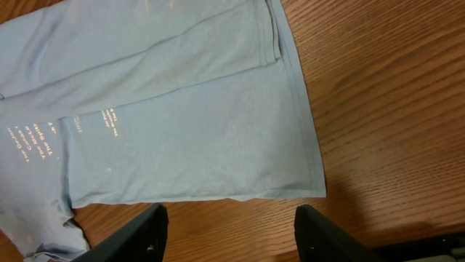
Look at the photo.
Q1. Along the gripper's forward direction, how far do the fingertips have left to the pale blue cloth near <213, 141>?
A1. Approximately 18.7 cm.

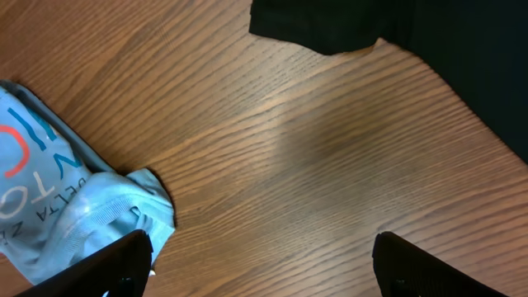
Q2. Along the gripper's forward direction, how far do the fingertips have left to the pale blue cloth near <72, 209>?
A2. Approximately 16.6 cm.

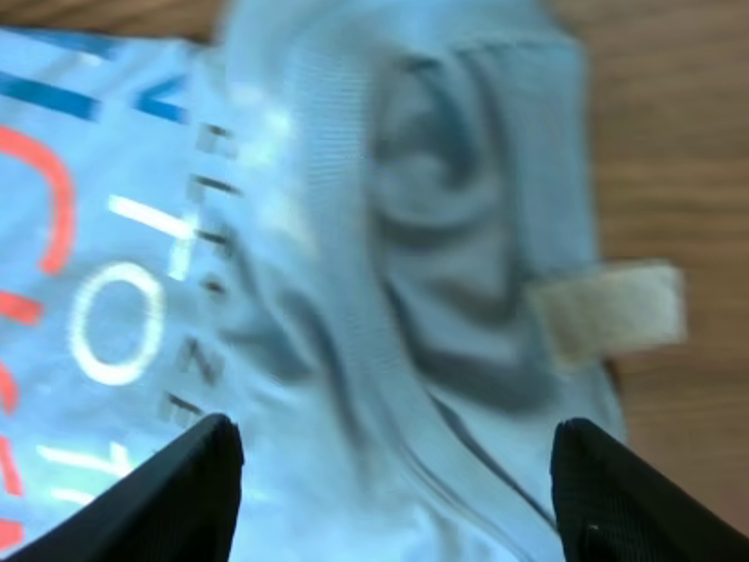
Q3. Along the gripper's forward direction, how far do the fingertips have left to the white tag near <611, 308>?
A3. Approximately 10.1 cm.

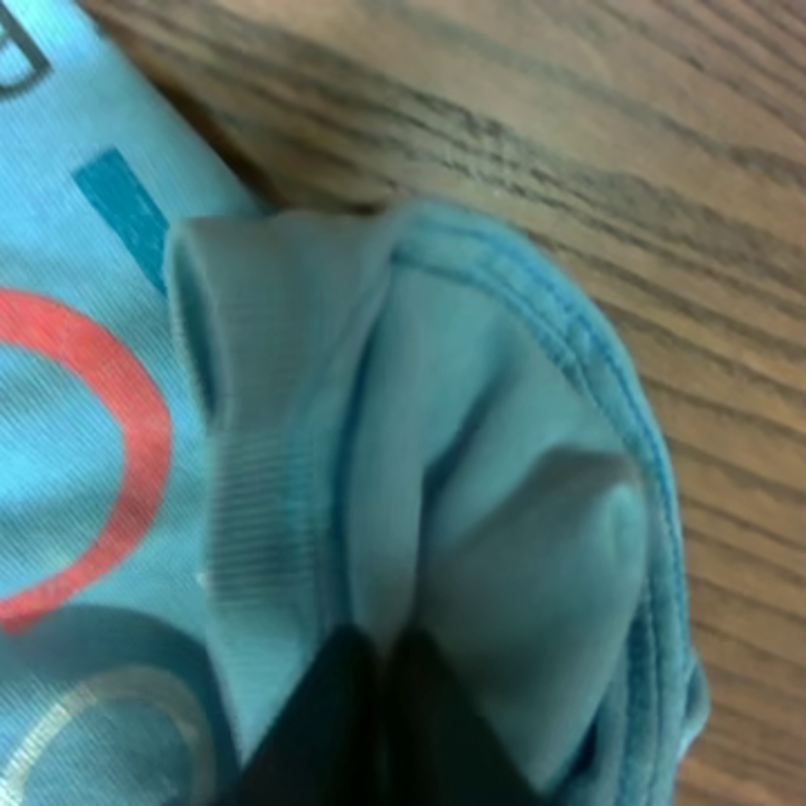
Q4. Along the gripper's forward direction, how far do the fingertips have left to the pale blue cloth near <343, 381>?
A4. Approximately 2.4 cm.

